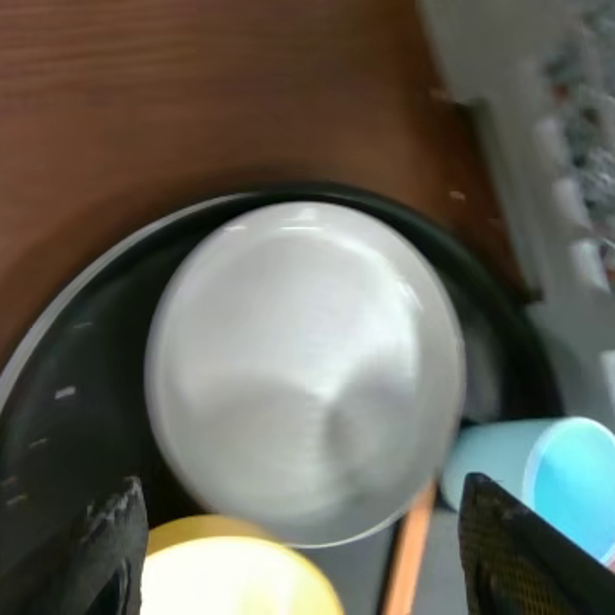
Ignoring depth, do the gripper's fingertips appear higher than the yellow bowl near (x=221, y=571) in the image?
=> yes
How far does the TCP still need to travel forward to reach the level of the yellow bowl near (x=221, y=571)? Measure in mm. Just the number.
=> 107
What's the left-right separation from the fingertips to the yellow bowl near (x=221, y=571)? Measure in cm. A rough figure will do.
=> 4 to the left
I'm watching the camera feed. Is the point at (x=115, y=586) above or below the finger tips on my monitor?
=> below
